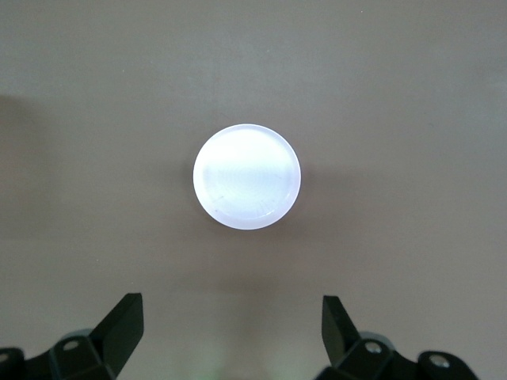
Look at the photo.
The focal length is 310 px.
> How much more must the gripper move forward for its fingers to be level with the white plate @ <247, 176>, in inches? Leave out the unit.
15.2
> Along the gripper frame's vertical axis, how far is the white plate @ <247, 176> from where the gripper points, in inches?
up: 1.6
